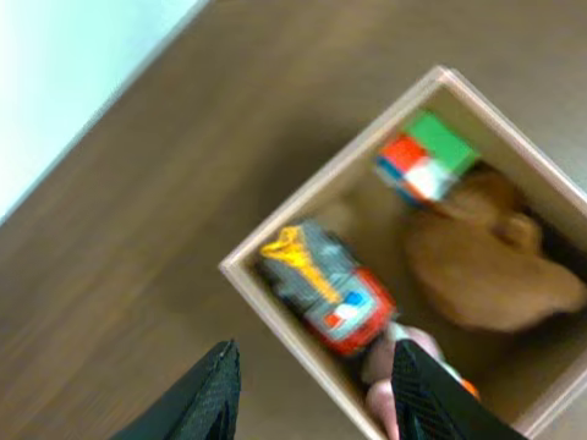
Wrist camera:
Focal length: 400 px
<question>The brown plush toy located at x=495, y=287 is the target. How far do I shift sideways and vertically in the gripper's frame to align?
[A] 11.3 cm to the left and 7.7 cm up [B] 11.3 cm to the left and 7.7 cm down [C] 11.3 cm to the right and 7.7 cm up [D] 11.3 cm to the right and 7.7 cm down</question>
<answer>[D]</answer>
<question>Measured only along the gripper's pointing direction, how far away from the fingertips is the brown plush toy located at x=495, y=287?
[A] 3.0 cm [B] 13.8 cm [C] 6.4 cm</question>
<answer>[B]</answer>
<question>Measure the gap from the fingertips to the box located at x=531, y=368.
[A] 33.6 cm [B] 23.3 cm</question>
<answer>[B]</answer>
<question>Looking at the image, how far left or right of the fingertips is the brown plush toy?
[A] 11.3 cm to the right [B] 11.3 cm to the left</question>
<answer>[A]</answer>
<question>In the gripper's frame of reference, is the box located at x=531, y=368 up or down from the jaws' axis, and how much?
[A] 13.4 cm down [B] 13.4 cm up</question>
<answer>[A]</answer>
